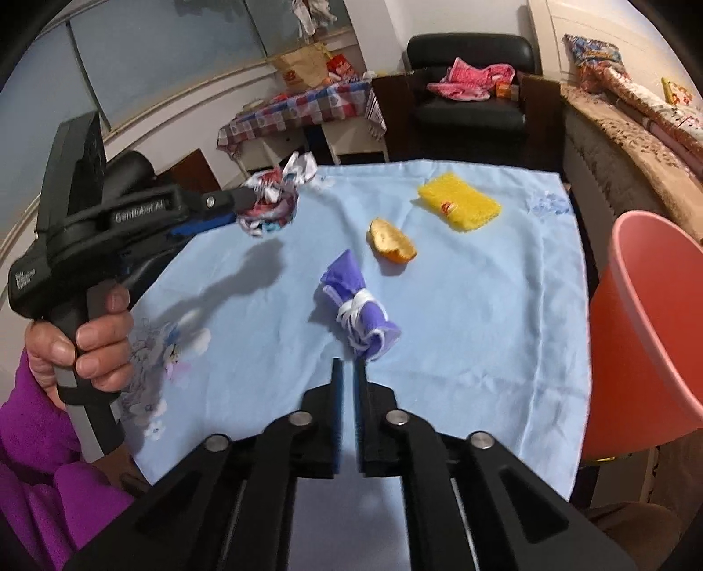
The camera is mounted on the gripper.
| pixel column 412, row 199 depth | 11 inches |
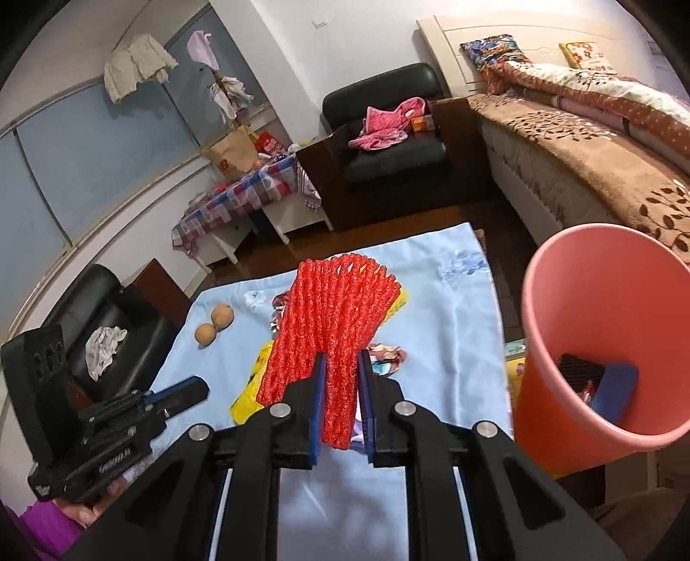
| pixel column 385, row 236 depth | 51 inches |
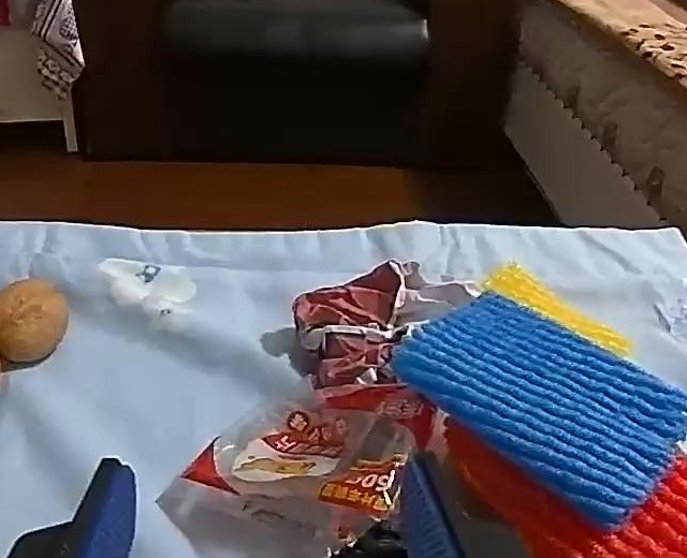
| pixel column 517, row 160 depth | 57 inches |
